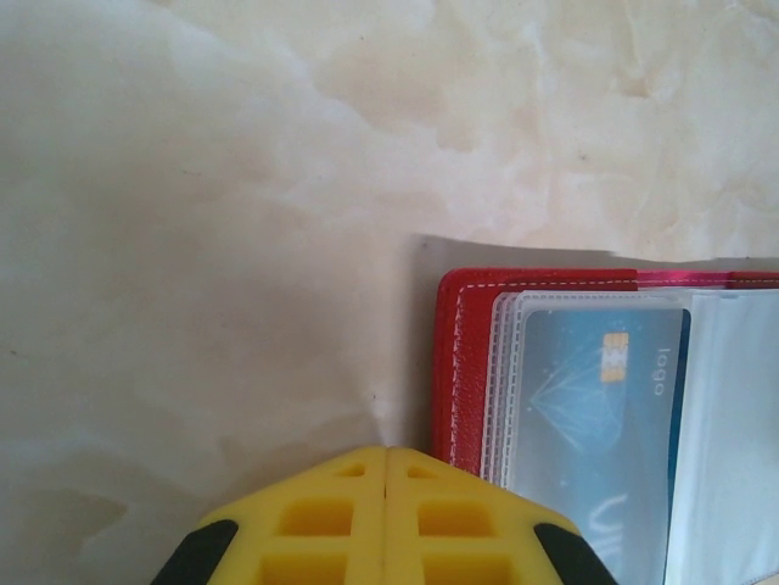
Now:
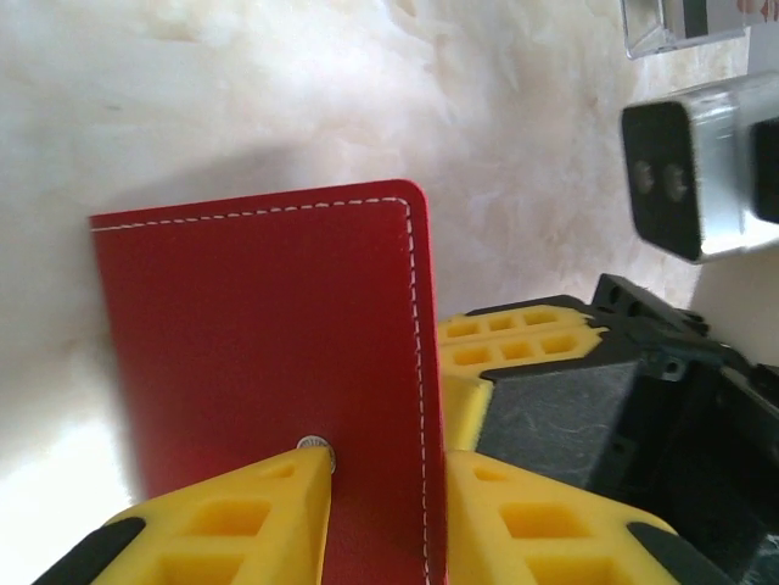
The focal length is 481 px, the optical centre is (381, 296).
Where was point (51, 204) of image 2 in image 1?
[529, 244]
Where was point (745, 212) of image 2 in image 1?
out of view
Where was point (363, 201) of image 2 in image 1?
moved
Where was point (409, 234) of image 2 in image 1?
moved
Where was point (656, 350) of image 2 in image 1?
moved
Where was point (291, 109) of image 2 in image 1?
[704, 167]
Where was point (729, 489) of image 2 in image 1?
out of view
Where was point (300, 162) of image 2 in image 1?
[702, 222]
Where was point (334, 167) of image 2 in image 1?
[727, 229]
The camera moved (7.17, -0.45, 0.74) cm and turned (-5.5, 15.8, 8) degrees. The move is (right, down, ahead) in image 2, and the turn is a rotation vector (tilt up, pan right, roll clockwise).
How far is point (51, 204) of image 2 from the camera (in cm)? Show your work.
Same point in image 1: (529, 244)
Lens distortion: small
With the camera's turn undone = (529, 244) rotated by (5.5, -15.8, -8) degrees = (382, 189)
Disparity in x = 382 - 51 = 331 px
Pixels from centre = 382 - 381 = 1 px
Depth = (focal length * move right - pixels from centre * move ahead) / disparity = (481 * 7.17 - 1 * 0.74) / 331 = (3448.77 - 0.74) / 331 = 3448.03 / 331 = 10.4 cm
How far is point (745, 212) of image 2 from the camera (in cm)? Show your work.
Same point in image 1: out of view, so can't triangulate
Estimated depth ≈ 11.0 cm
